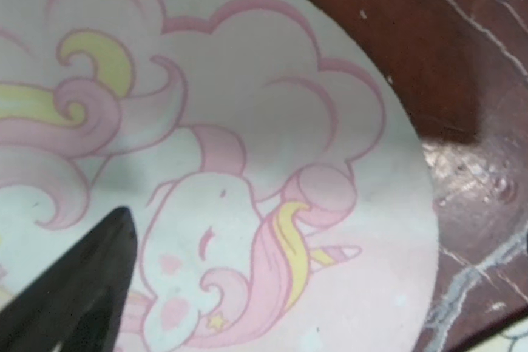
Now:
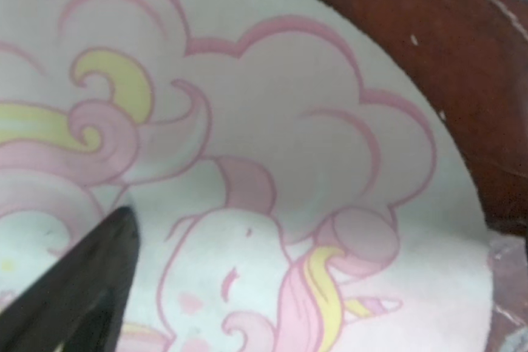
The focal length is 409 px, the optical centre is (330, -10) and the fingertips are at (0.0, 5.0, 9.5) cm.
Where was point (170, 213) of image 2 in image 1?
[150, 179]
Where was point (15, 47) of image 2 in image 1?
[4, 31]
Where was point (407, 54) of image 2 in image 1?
[357, 26]
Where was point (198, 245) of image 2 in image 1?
[177, 208]
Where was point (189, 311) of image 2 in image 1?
[169, 271]
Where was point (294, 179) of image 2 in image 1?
[262, 142]
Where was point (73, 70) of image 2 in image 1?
[59, 51]
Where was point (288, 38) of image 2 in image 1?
[254, 15]
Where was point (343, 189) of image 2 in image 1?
[306, 148]
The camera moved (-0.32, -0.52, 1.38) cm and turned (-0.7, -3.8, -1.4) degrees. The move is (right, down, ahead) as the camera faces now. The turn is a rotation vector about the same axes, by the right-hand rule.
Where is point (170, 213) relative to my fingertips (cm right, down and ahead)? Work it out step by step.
Match in image 1: (150, 179)
Lens distortion: small
Without the rotation = (150, 179) rotated by (0.7, 3.8, 1.4) degrees = (178, 164)
Shift in y = 164 - 213 = -49 px
Pixels from centre = 164 - (-10) = 174 px
Depth = (focal length · move down - pixels from centre · move ahead) / shift = (409 · (-0.52) - 174 · 1.38) / (-49) = (-212.68 - 240.12) / (-49) = -452.8 / (-49) = 9.2 cm
Right of the camera ≈ -3.6 cm
Down from the camera ≈ 4.7 cm
Offset = (right, down, depth) - fingertips = (-3.6, 4.7, 9.2) - (0.0, 5.0, 9.5) = (-3.6, -0.3, -0.3) cm
Between the fingers? maybe
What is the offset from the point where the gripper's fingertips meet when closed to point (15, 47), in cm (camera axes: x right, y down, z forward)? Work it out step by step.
Match in image 1: (4, 31)
Lens distortion: small
Without the rotation = (4, 31) rotated by (0.7, 3.8, 1.4) degrees = (46, 17)
Shift in x = 46 - 15 = 31 px
Pixels from centre = 46 - 330 = -284 px
Depth = (focal length · move right - pixels from centre · move ahead) / shift = (409 · (-0.32) - (-284) · 1.38) / 31 = (-130.88 - (-391.92)) / 31 = 261.04 / 31 = 8.4 cm
Right of the camera = (x - centre x) · depth / focal length = (15 - 330) · 8.4 / 409 = -6.5 cm
Down from the camera = (y - centre y) · depth / focal length = (47 - (-10)) · 8.4 / 409 = 1.2 cm
Offset = (right, down, depth) - fingertips = (-6.5, 1.2, 8.4) - (0.0, 5.0, 9.5) = (-6.5, -3.8, -1.1) cm
Between the fingers? no
